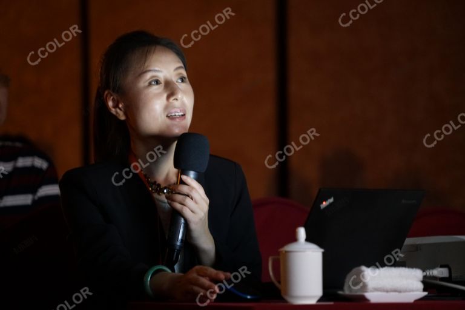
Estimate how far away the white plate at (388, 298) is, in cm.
435.7
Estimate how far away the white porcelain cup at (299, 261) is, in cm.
433.3
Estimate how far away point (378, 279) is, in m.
4.373
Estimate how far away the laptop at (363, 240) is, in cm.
446.5
